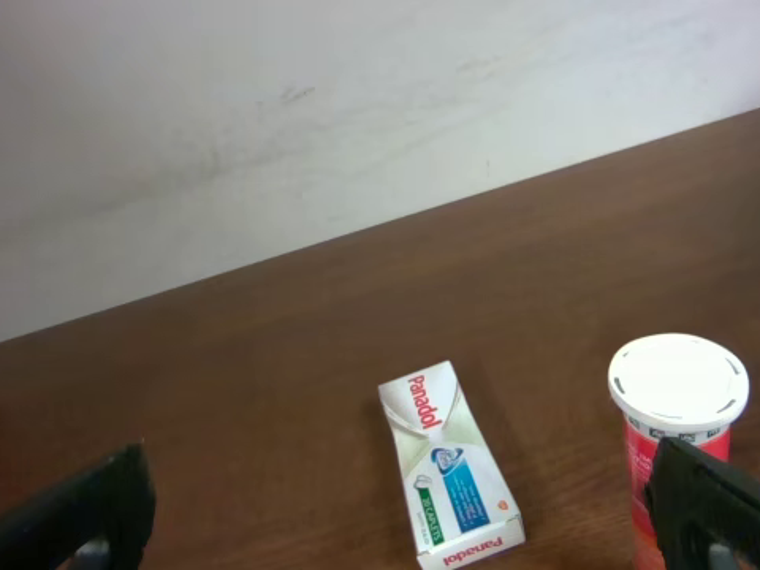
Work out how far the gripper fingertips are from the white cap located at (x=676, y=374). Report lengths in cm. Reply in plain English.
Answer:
Measured at the fingertips, my distance to the white cap located at (x=676, y=374) is 9 centimetres.
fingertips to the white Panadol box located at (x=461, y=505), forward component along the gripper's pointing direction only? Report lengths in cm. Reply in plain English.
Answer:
The gripper's remaining advance to be level with the white Panadol box located at (x=461, y=505) is 10 centimetres.
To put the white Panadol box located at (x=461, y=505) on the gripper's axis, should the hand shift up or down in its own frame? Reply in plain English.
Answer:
In the tool frame, pointing straight at the white Panadol box located at (x=461, y=505) requires the gripper to move down.
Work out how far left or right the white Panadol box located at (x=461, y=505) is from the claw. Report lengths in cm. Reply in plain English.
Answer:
Measured sideways from the fingers, the position of the white Panadol box located at (x=461, y=505) is 3 centimetres to the right.
